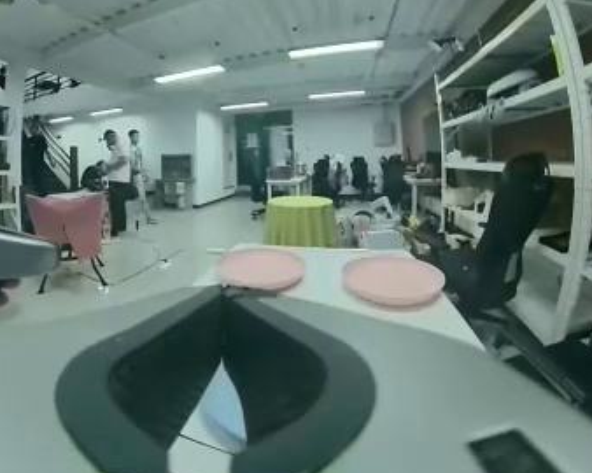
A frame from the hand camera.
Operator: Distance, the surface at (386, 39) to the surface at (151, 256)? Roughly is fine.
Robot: 15 feet.
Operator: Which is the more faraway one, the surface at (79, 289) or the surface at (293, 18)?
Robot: The surface at (293, 18).
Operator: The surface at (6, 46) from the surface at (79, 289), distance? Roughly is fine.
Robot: 12 feet.
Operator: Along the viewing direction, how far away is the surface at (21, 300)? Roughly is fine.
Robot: 5 feet.
